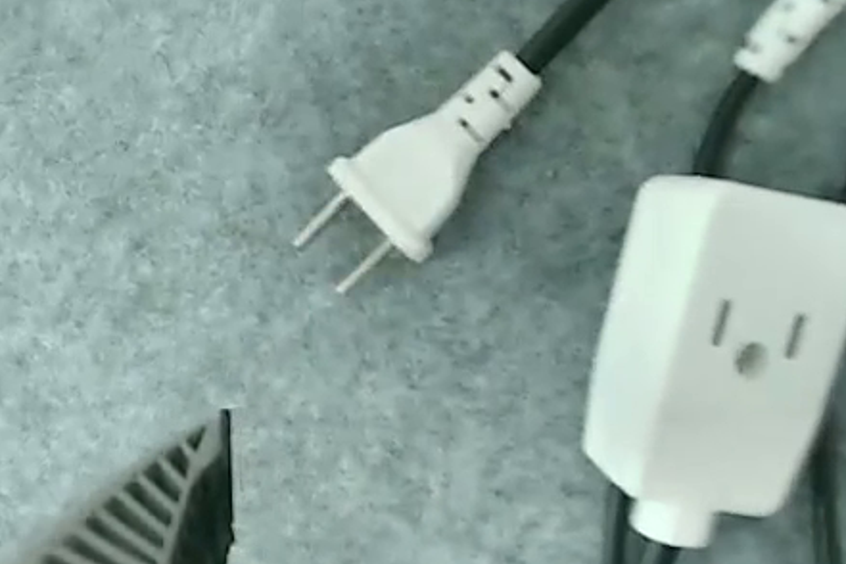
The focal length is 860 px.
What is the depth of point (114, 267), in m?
0.195
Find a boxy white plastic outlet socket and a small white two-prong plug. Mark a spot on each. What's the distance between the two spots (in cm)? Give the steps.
Boxy white plastic outlet socket: at (739, 282), depth ≈ 12.5 cm
Small white two-prong plug: at (405, 177), depth ≈ 16.0 cm
Gap across the image ≈ 4.9 cm
Depth gap = 16.0 - 12.5 = 3.5 cm
Distance = √(gap across the image² + depth gap²) = √(4.9² + 3.5²) = 6.0 cm
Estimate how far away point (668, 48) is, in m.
0.155
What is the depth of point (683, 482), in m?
0.133
